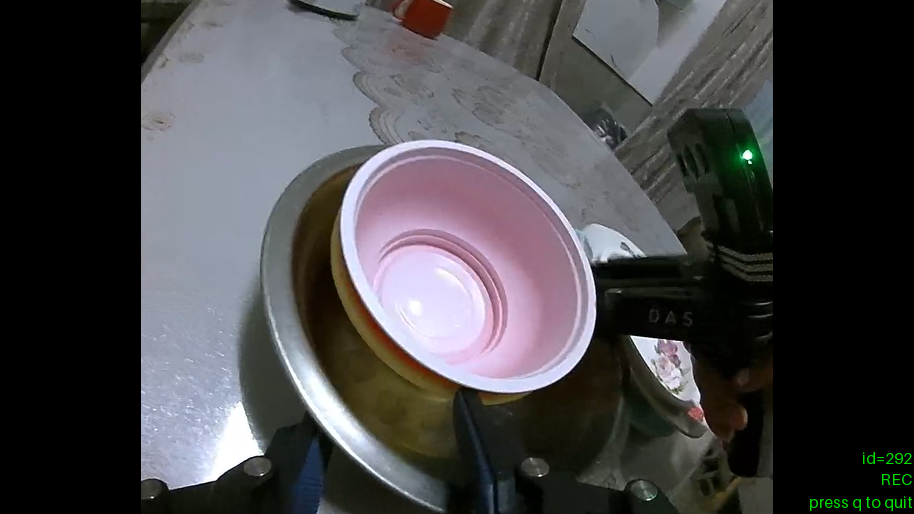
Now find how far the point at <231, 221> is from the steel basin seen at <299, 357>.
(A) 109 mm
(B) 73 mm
(A) 109 mm
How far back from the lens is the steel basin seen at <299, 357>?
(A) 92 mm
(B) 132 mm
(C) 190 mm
(A) 92 mm
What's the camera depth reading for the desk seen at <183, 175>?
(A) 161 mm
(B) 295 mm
(A) 161 mm
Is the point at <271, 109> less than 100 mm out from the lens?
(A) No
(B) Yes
(A) No
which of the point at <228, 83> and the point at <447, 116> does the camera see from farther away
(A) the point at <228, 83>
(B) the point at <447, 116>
(B) the point at <447, 116>
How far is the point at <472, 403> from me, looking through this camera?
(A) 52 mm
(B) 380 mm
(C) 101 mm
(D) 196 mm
(C) 101 mm
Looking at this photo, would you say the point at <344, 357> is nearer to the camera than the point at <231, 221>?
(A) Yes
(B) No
(A) Yes
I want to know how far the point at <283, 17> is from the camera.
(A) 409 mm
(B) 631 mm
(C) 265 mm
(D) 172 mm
(A) 409 mm
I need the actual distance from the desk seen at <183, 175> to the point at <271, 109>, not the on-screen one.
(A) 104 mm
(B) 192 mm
(A) 104 mm
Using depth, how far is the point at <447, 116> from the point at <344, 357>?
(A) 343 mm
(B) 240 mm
(A) 343 mm
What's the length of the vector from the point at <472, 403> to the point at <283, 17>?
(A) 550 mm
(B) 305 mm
(A) 550 mm
